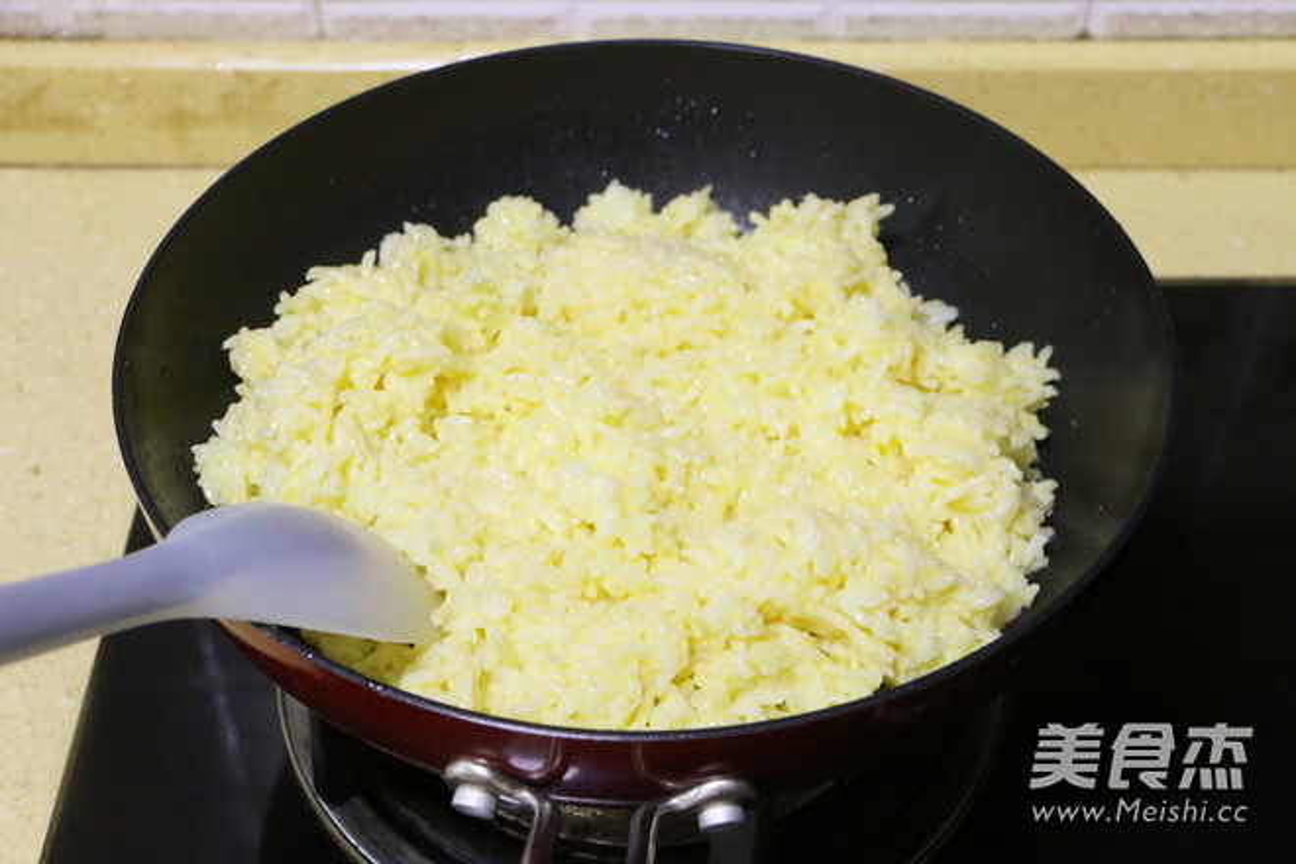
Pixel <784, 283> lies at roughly 58.4 centimeters from the camera.
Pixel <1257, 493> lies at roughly 62.3 centimeters from the camera.
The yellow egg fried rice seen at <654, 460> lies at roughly 53.9 centimeters from the camera.
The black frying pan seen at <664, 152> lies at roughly 63.8 centimeters from the camera.
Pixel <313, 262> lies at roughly 60.5 centimeters from the camera.
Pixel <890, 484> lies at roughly 54.9 centimeters from the camera.
